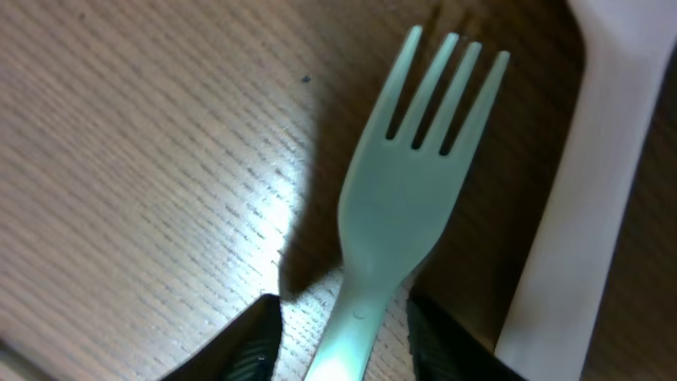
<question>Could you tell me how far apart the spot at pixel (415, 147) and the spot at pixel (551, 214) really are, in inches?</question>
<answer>Somewhere around 1.3in.</answer>
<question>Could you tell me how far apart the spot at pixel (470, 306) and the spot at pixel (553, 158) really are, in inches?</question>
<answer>Somewhere around 1.7in.</answer>
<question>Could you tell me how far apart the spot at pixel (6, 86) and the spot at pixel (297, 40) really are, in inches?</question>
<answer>Somewhere around 3.2in.</answer>
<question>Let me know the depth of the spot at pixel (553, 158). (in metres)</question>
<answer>Looks like 0.078m.</answer>
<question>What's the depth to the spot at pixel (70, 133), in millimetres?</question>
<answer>The camera is 94mm from the spot at pixel (70, 133).</answer>
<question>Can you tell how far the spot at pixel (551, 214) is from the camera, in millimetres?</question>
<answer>Close to 76mm.</answer>
